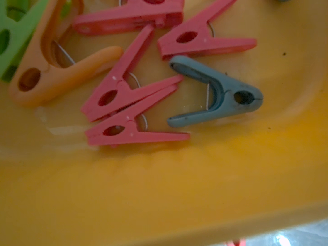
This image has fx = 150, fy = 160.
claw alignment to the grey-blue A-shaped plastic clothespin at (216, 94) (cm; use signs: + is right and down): (+2.1, -6.5)
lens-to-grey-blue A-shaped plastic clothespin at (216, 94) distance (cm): 8.8
